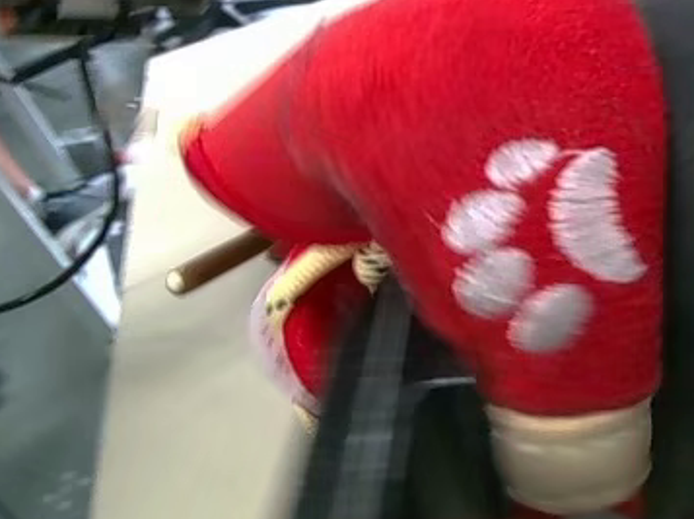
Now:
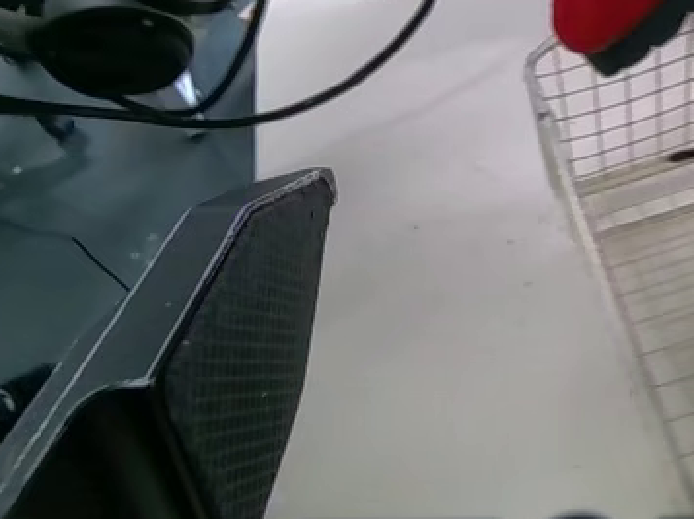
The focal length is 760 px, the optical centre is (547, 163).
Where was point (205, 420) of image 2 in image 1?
on the gripper
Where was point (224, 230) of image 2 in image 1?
on the gripper
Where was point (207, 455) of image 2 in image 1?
on the gripper
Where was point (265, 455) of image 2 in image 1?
on the gripper
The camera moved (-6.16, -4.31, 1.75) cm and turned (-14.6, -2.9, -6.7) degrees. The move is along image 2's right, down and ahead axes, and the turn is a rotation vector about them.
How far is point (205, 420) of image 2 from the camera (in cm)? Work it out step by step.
Same point in image 1: it moves with the camera, so can't triangulate
Estimated depth ~ 6.3 cm
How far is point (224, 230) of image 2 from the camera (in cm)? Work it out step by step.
Same point in image 1: it moves with the camera, so can't triangulate
Estimated depth ~ 7.3 cm
